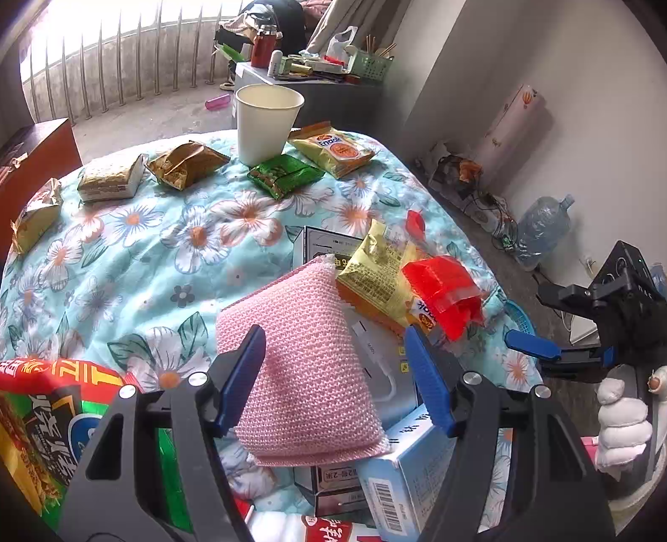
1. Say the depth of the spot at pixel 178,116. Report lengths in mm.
Approximately 1142mm.
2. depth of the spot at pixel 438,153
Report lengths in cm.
It's about 132.7cm away.
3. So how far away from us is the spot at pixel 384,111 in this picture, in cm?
Approximately 113.1cm.
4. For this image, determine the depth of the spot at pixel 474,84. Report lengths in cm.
Roughly 104.0cm.
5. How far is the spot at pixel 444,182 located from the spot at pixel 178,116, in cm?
It comes to 156.9cm.
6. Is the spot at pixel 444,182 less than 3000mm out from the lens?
Yes.
